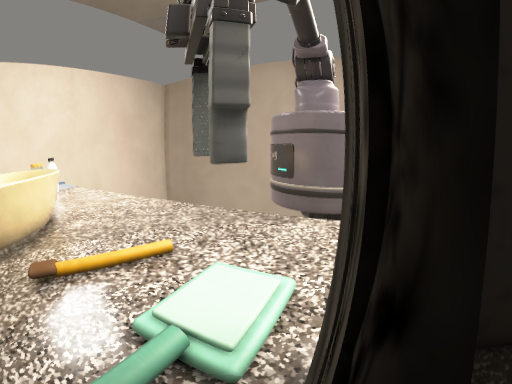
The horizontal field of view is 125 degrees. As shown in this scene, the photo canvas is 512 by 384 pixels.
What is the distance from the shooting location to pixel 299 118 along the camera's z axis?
1.844ft

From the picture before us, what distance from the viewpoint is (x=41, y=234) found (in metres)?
0.34

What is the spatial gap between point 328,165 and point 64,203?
83.0cm

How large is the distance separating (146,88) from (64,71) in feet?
3.46

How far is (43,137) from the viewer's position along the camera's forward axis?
136.2 centimetres

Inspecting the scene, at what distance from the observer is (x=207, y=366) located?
123 millimetres

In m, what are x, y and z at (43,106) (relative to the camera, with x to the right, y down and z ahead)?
(-1.797, -0.723, 1.305)

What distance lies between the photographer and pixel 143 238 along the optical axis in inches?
14.69

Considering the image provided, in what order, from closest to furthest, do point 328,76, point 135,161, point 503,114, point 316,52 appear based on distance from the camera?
1. point 503,114
2. point 316,52
3. point 328,76
4. point 135,161

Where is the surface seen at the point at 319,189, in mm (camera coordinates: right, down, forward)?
(158, -6, 567)

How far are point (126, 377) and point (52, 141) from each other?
223.0cm

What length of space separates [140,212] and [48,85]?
6.360ft

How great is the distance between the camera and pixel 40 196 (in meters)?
0.31

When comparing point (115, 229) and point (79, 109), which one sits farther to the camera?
point (79, 109)

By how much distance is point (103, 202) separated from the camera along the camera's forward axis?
63.0 centimetres

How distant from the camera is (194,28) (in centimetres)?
14.7

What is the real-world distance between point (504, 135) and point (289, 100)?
212.0 centimetres

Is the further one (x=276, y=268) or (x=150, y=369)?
(x=276, y=268)

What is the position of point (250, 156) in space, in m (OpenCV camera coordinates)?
(-0.054, -0.352, 2.301)

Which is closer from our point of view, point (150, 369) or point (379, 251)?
point (379, 251)

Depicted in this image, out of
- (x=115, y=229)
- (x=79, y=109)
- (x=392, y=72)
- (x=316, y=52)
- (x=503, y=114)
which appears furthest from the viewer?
(x=79, y=109)

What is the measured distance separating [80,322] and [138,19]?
3227mm

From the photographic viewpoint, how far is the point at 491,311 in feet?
0.32
